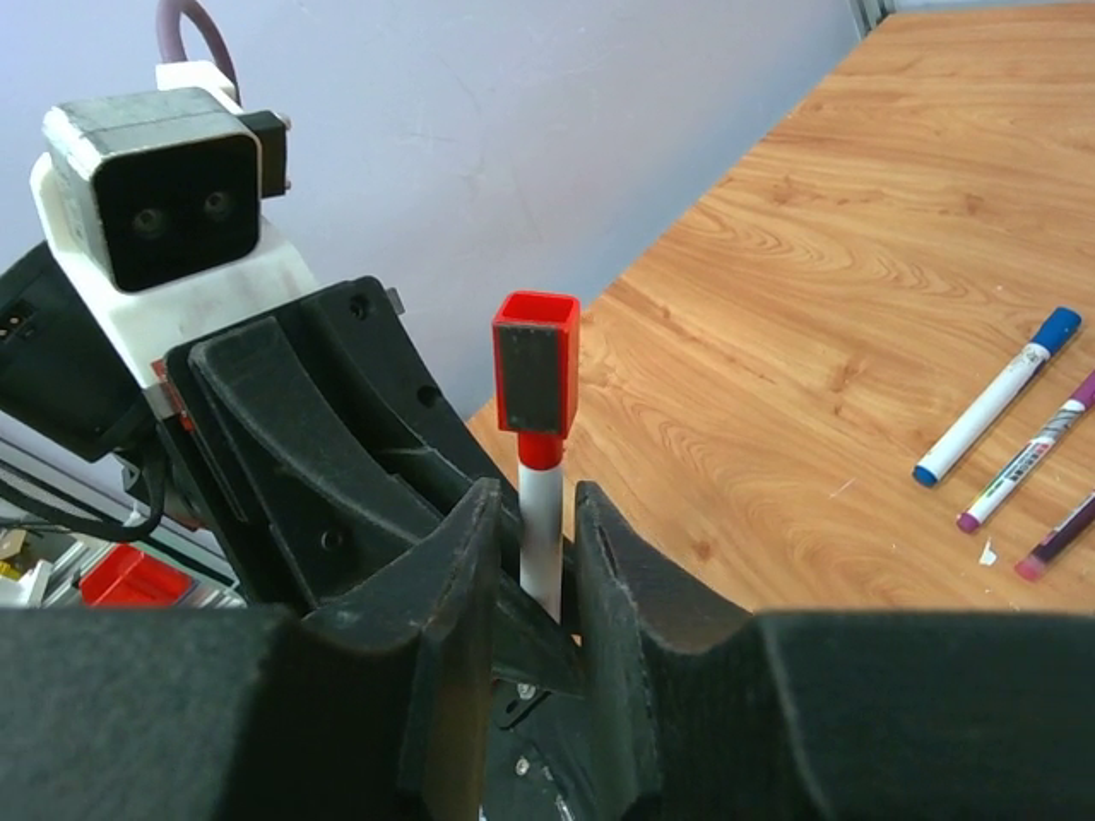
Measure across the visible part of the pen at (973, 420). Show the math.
Physical size ≈ 14.5 cm
Edges: (918, 481), (1074, 311)
Size in pixels = √((1074 - 918)² + (481 - 311)²) = 231 px
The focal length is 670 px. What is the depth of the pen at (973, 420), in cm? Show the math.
Distance from the camera = focal length · physical size / size in pixels = 670 · 14.5 / 231 = 42.1 cm
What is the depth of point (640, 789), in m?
0.07
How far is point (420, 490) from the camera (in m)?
0.18
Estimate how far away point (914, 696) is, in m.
0.03
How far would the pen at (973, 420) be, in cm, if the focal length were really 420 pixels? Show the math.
Distance from the camera = focal length · physical size / size in pixels = 420 · 14.5 / 231 = 26.4 cm
